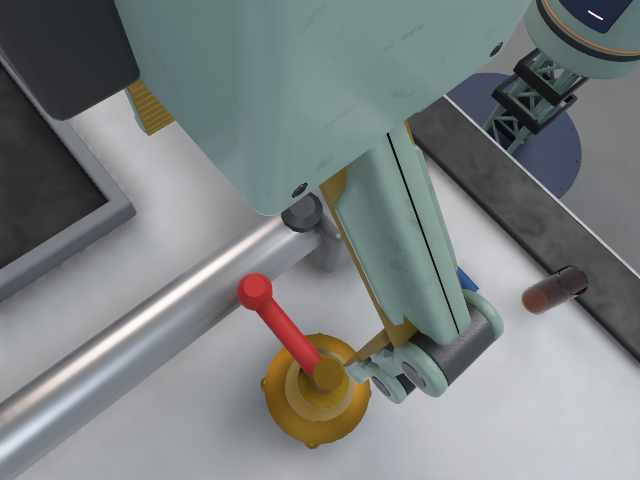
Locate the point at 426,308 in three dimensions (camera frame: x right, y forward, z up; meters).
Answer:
(0.032, 0.148, -0.021)

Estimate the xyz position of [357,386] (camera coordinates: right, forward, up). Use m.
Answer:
(0.038, 0.506, -0.150)

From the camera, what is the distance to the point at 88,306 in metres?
0.596

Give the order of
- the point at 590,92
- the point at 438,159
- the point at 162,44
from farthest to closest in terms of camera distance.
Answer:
the point at 590,92
the point at 438,159
the point at 162,44

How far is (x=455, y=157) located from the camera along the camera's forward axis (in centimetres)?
70.4

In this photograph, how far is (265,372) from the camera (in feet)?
1.920

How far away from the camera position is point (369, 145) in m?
0.109

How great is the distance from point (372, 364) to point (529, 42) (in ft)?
7.102

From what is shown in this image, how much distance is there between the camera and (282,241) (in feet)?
1.727

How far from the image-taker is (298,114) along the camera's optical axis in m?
0.075

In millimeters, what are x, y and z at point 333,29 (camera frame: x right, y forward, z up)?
(2, 64, 27)

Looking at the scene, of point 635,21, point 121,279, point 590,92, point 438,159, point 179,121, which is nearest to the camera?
point 179,121

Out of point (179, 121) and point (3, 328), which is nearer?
point (179, 121)

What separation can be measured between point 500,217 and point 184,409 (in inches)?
18.63

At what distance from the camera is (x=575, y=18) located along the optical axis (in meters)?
0.963

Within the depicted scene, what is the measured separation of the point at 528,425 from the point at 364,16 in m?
0.628

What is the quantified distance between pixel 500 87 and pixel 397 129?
4.369 ft

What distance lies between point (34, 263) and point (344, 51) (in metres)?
0.593

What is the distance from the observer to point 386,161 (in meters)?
0.123

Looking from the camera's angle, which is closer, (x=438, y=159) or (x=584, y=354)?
(x=584, y=354)

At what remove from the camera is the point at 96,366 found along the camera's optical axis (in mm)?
461

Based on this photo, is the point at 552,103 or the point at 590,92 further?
the point at 590,92

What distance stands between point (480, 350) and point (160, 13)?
0.450 ft
